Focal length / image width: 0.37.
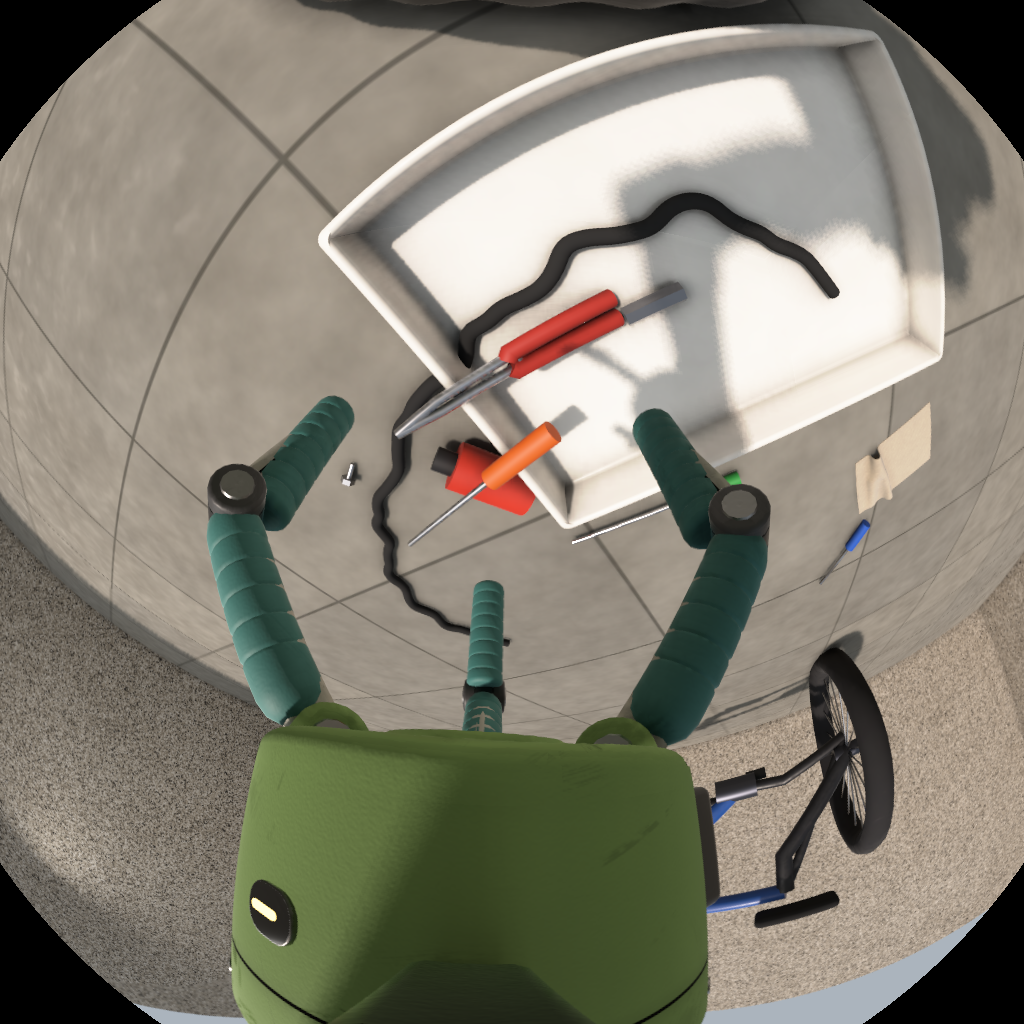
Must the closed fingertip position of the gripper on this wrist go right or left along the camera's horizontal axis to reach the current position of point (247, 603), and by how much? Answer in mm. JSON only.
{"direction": "left", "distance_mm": 39}

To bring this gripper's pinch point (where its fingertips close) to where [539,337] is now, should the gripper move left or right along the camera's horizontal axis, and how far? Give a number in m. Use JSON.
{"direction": "right", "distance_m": 0.030}

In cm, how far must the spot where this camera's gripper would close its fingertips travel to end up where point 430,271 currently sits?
25.7

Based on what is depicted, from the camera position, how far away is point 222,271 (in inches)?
9.90

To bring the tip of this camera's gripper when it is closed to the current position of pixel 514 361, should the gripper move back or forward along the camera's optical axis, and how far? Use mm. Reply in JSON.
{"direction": "forward", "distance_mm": 155}

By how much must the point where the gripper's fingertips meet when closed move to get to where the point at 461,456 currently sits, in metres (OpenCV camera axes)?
(-0.045, -0.049, 0.256)

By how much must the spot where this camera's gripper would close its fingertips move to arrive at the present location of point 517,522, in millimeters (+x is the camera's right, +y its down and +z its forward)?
(15, 23, 387)

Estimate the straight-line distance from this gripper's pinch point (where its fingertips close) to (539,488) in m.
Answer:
0.250

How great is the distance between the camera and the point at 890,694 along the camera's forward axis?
155.3 cm

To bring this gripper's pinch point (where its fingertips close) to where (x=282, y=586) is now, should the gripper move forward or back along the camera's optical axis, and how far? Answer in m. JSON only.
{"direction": "back", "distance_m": 0.066}

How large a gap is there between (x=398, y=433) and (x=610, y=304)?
21.0 cm

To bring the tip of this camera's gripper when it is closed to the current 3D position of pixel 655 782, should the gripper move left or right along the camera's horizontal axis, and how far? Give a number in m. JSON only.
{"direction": "right", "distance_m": 0.025}

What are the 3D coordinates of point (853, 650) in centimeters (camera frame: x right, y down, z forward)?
(152.7, 61.9, 109.4)

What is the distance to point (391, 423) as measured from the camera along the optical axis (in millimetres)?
403

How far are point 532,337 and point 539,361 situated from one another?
0.070 ft

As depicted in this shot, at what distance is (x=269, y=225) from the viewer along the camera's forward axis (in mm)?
229

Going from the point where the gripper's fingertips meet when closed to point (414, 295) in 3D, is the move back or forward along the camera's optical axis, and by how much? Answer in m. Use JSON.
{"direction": "forward", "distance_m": 0.160}

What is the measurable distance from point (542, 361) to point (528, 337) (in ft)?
0.078

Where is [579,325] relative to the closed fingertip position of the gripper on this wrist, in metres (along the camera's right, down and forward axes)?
(0.066, -0.153, 0.164)

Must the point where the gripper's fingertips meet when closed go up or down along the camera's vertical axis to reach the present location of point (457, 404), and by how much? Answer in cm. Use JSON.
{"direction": "up", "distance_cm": 7.9}
